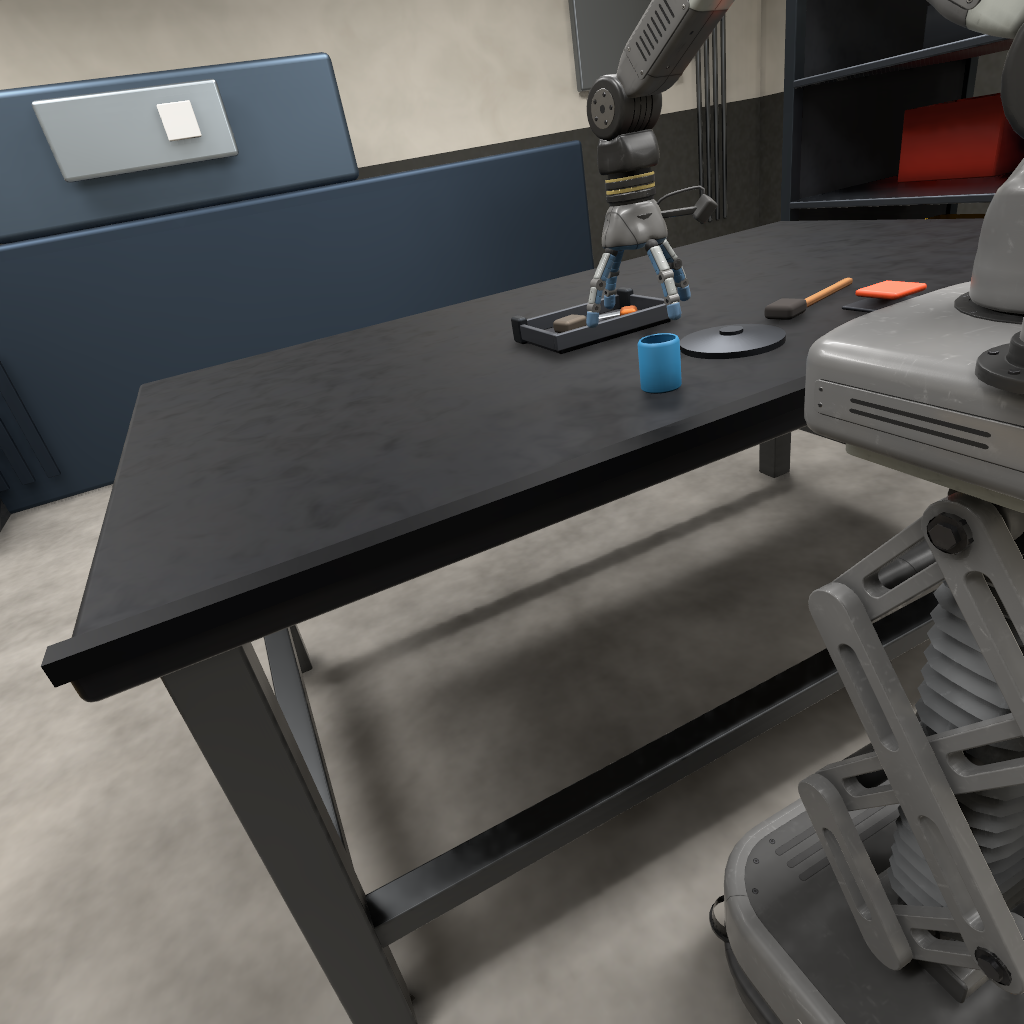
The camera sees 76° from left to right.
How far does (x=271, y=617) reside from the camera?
2.000 feet

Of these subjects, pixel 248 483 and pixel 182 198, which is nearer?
pixel 248 483

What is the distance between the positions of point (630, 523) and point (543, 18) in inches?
180.07

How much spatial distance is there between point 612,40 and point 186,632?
6021 mm

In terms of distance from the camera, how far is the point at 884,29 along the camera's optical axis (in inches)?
95.63

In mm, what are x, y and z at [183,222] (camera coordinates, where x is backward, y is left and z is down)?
(-3286, 1666, -1469)

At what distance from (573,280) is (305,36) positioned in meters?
3.88

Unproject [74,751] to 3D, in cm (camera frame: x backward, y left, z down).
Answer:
(-174.1, 117.6, 64.4)

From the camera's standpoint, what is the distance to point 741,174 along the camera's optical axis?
6101 millimetres

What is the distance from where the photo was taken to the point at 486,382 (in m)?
1.07

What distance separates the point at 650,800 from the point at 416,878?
55.5cm

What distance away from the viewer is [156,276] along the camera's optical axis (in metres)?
3.32

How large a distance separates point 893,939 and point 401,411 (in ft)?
3.05

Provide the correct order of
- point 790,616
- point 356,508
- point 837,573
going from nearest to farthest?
point 356,508 → point 790,616 → point 837,573

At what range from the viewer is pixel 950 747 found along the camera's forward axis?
605 millimetres

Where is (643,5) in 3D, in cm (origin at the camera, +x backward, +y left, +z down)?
(-509.7, -103.5, -398.6)

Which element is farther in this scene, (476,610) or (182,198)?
(182,198)

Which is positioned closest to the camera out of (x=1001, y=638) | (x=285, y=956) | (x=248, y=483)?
(x=1001, y=638)

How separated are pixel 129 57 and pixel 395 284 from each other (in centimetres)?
220.9

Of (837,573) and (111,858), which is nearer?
(111,858)

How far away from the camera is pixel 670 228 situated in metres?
5.99

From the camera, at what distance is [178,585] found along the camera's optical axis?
2.090 ft

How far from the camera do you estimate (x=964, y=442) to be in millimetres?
416
